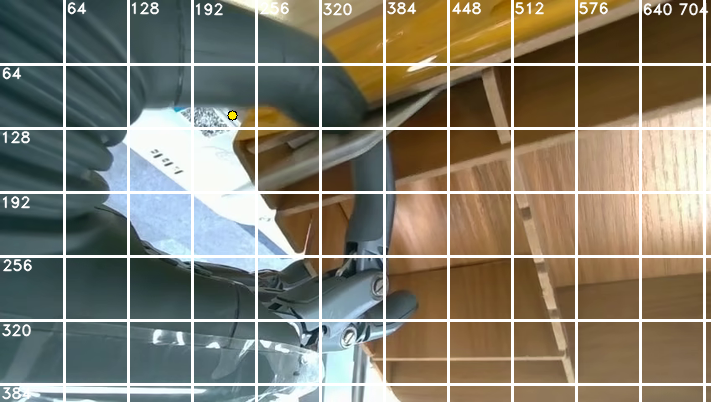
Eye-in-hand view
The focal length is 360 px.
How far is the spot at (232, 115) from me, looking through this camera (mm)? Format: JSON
{"result_mm": 191}
